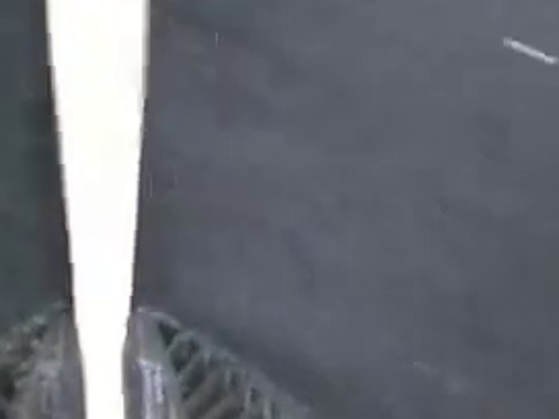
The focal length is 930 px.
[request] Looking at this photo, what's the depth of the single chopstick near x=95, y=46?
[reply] 4.5in.
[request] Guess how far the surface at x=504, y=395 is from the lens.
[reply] 5.3in.
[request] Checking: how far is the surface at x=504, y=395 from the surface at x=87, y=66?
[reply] 2.9in.
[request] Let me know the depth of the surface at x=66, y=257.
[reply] 4.8in.
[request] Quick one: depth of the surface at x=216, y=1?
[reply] 4.6in.
